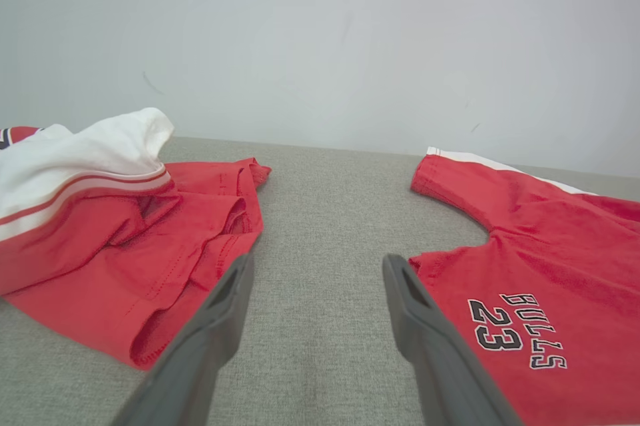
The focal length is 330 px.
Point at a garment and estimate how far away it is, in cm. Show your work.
Location: (83, 230)
Endpoints: (47, 325), (98, 122)
Size in pixels = sqrt((98 - 47)^2 + (325 - 122)^2) = 209 px
Actual size ≈ 12.6 cm
Distance = focal length * actual size / size in pixels = 330 * 12.6 / 209 = 19.9 cm
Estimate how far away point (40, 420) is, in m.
0.159
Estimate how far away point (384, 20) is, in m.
0.476
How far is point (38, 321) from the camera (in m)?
0.189
